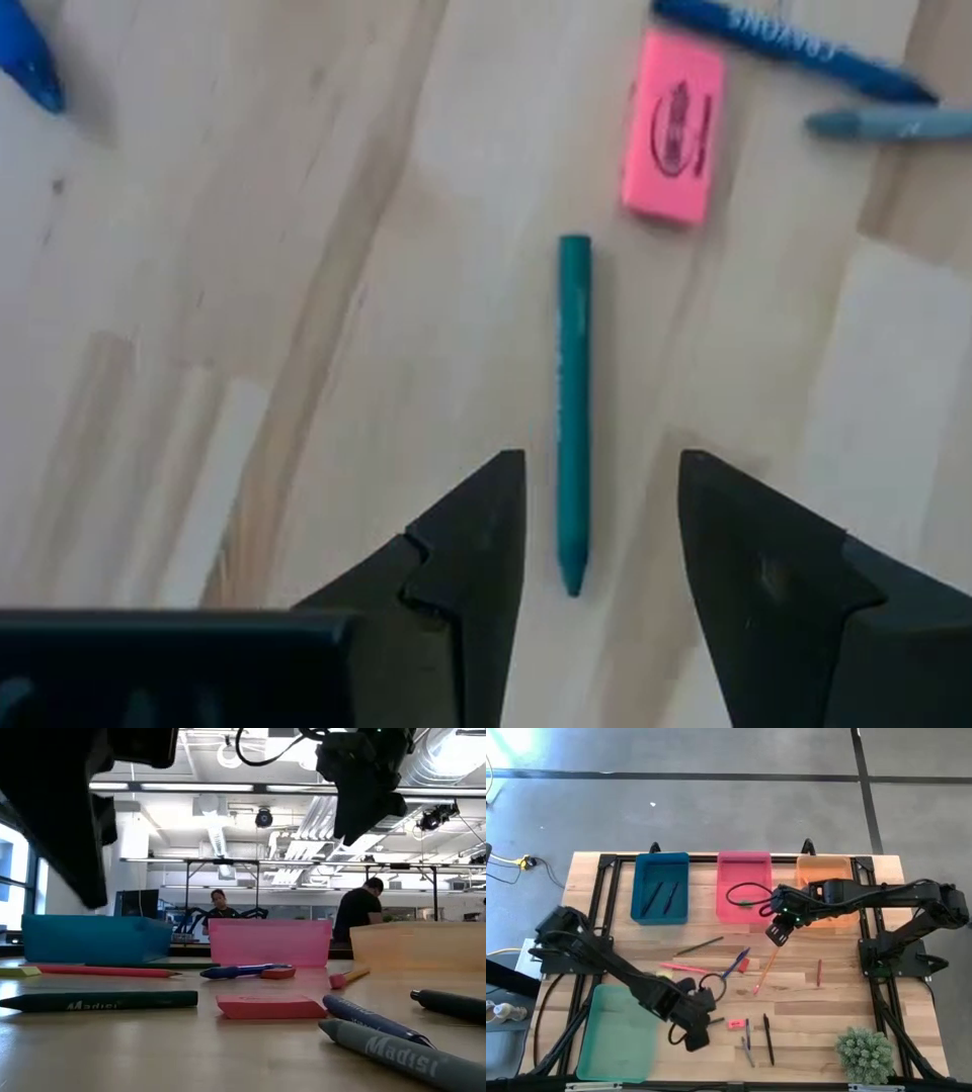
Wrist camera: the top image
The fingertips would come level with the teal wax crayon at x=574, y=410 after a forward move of 5 centimeters.
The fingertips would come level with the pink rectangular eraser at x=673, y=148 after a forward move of 8 centimeters.
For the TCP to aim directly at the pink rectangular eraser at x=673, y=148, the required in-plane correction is 2 centimeters right and 5 centimeters up.
